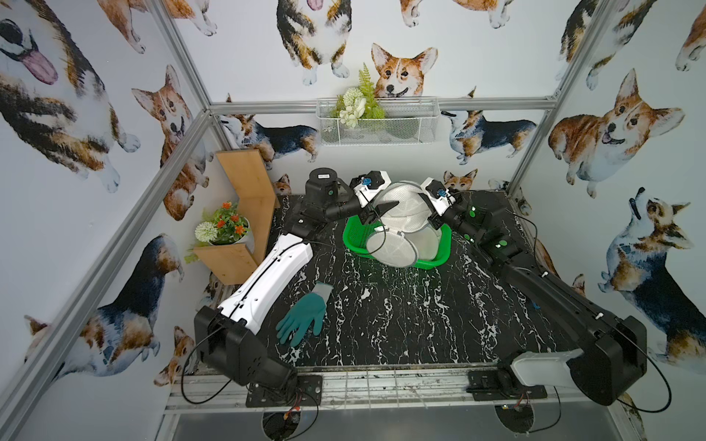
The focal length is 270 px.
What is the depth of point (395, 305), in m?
0.91
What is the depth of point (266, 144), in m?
1.07
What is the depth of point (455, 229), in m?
0.65
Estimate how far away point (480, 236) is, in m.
0.57
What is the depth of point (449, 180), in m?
1.24
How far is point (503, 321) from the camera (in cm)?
87.8
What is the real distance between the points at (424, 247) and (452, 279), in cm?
14.7
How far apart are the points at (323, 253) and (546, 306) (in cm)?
74.4
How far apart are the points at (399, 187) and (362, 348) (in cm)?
49.8
